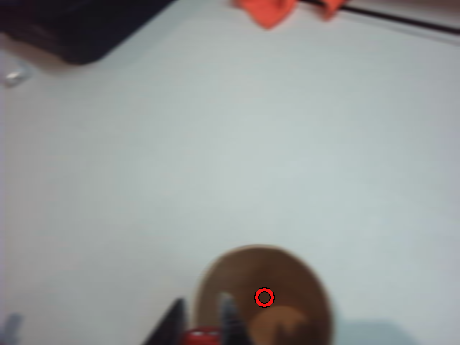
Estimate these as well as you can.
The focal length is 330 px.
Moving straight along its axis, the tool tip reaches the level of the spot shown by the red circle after 9.5 cm.
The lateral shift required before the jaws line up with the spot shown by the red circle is 2.9 cm to the right.
